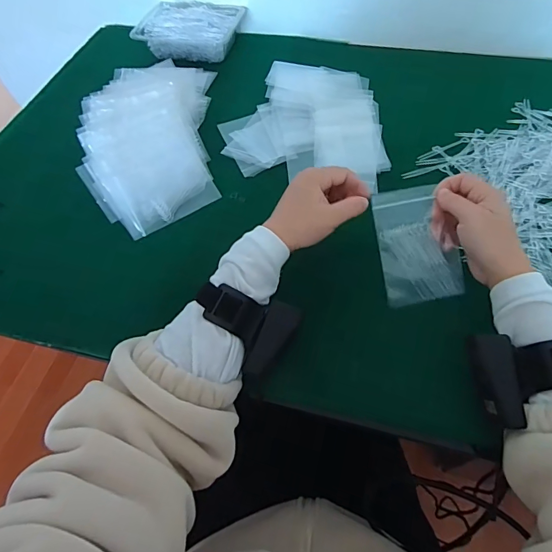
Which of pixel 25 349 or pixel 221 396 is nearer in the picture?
pixel 221 396

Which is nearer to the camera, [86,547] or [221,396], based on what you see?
[86,547]

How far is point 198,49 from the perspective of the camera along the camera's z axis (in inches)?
24.79

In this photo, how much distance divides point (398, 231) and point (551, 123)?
32.7cm

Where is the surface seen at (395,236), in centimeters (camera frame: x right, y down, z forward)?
(12.3, -4.5, 40.5)

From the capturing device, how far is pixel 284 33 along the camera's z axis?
2.232ft

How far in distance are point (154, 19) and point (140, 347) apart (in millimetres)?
583

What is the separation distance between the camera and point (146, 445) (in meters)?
0.328

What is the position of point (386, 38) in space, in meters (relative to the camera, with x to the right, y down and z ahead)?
(0.208, -0.448, 0.677)

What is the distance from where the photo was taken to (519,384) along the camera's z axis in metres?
0.333

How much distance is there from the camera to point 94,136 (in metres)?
0.509

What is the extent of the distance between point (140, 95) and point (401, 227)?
0.404m

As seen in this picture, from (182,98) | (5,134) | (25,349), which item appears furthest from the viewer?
(25,349)

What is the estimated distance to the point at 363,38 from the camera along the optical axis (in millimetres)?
688

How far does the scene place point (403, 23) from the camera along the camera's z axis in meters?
0.649

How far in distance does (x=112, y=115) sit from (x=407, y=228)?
0.409 metres

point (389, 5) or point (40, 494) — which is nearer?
point (40, 494)

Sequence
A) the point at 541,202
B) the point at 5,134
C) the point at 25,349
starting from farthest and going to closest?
the point at 25,349, the point at 5,134, the point at 541,202

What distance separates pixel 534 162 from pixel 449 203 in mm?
201

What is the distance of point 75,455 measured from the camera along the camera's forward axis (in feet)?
1.041

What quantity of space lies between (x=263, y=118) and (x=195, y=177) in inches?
5.89

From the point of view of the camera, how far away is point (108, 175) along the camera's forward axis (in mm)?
498

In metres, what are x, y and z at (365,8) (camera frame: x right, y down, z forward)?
(0.169, -0.509, 0.675)
